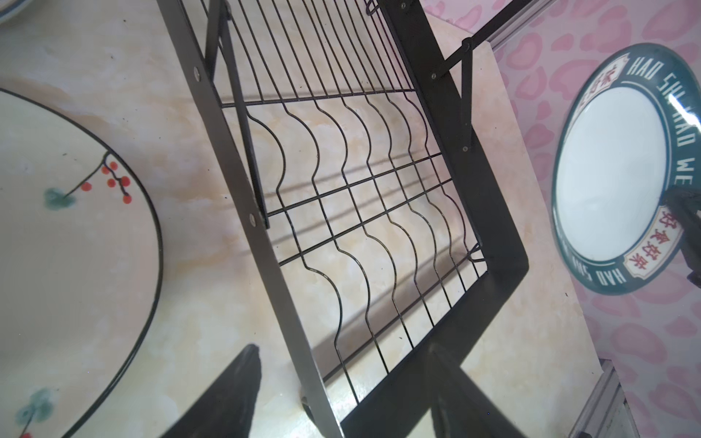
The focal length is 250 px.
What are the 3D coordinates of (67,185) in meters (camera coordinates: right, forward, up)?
(-0.167, 0.149, 0.019)

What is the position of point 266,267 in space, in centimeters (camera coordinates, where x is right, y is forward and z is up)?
(-4.7, 15.7, -2.9)

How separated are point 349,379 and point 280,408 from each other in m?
0.061

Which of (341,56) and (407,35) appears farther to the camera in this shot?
(407,35)

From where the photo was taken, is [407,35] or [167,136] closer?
[167,136]

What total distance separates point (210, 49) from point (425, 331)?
0.979 feet

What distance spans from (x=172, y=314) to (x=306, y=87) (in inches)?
8.87

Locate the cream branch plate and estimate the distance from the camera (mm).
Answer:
(76, 234), 147 mm

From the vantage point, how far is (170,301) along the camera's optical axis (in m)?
0.170

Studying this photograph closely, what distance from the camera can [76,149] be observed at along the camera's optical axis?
5.95 inches

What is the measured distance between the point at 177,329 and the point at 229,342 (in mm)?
35

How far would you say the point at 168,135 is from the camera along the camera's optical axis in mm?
192

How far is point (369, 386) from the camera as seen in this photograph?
0.745 ft

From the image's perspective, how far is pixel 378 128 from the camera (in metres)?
0.306

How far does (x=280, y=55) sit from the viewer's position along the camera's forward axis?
24.2cm

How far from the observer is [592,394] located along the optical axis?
44.7 centimetres

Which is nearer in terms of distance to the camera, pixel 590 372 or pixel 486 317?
pixel 486 317

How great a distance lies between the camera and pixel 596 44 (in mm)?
486
